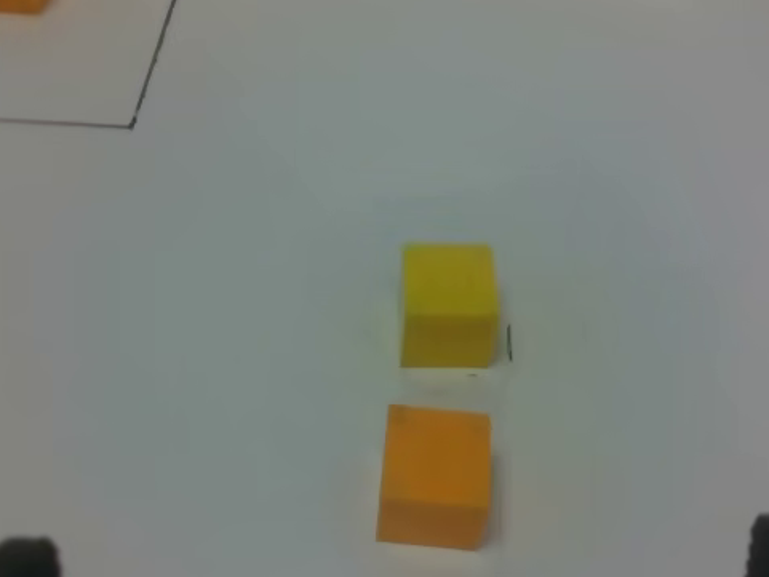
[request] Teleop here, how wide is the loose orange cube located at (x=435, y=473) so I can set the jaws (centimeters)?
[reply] Approximately 4.0 cm
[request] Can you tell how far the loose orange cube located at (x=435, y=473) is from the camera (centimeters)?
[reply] Approximately 35.6 cm
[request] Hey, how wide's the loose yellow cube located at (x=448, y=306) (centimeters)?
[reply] Approximately 4.0 cm
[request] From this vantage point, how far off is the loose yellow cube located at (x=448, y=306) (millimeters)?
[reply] Approximately 403 mm
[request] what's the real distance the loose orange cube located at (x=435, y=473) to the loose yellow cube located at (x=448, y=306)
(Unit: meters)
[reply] Approximately 0.080 m
